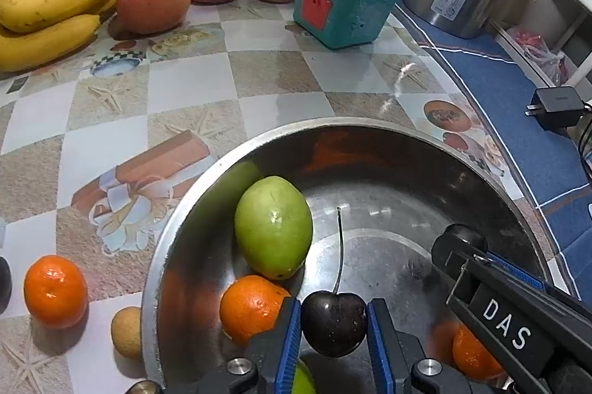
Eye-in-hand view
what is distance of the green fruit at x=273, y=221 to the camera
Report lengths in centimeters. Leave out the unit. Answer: 14.4
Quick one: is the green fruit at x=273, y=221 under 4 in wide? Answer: Yes
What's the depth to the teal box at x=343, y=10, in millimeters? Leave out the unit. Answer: 232
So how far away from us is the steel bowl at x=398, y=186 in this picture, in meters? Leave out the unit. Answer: 0.208
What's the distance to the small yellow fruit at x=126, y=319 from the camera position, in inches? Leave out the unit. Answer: 4.6
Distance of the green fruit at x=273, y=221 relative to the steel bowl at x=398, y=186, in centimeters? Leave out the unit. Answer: 9.8
